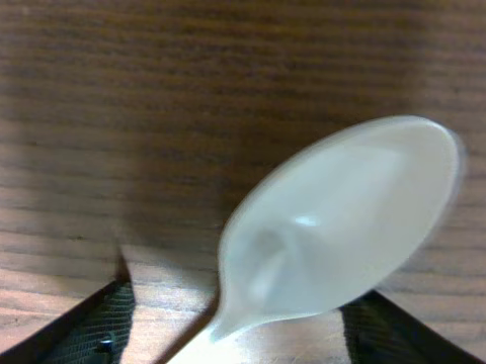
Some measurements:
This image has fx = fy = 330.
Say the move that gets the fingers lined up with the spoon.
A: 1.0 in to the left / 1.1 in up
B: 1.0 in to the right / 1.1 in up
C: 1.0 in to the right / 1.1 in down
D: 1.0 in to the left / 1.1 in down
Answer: B
